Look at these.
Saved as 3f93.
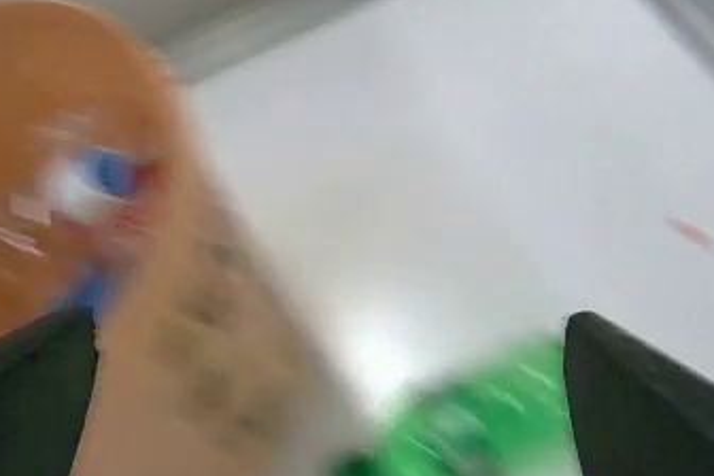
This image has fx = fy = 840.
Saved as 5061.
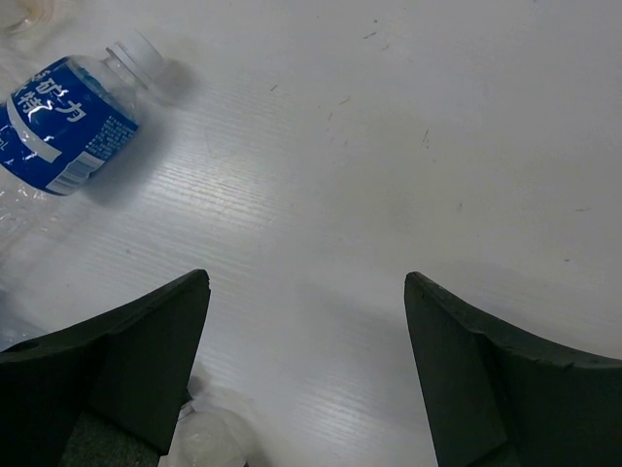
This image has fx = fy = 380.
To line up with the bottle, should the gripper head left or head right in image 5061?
Left

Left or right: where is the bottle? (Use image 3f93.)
Right

